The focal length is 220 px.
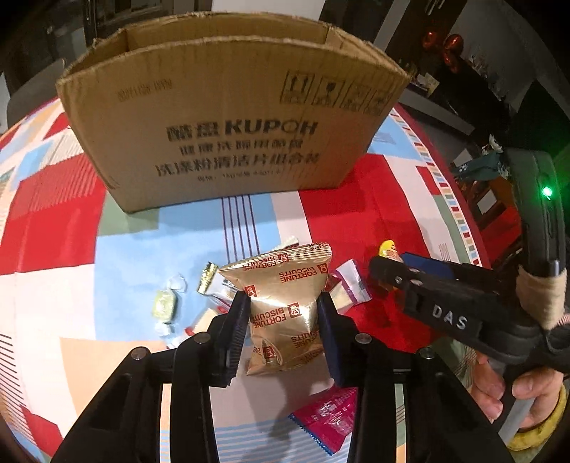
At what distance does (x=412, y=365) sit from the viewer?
0.199 ft

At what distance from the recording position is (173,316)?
15.5 centimetres

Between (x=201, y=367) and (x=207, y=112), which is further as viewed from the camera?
(x=207, y=112)

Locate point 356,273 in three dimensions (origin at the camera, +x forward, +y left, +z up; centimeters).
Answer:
(19.4, -6.9, -2.9)

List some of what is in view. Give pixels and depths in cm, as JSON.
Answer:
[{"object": "cardboard box", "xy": [228, 118], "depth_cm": 11.8}, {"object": "small green candy", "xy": [165, 306], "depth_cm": 14.8}, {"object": "pink packet", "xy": [328, 417], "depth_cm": 12.5}, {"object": "gold biscuit packet", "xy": [281, 303], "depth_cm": 10.9}]

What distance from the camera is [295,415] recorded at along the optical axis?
13.0 centimetres

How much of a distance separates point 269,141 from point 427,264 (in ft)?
0.551

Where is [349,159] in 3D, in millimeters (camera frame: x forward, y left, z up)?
(188, -62, 78)

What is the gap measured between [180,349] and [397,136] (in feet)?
1.431

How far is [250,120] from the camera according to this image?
124 millimetres

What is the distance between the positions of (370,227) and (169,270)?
20.7 centimetres

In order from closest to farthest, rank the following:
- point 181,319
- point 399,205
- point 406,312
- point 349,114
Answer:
1. point 406,312
2. point 349,114
3. point 181,319
4. point 399,205

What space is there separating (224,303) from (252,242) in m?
0.060

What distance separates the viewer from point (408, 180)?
0.284 m

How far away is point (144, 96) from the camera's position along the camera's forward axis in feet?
0.268

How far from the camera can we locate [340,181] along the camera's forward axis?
0.225 meters

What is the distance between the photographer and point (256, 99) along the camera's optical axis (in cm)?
11.0

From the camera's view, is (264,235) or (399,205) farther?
(399,205)
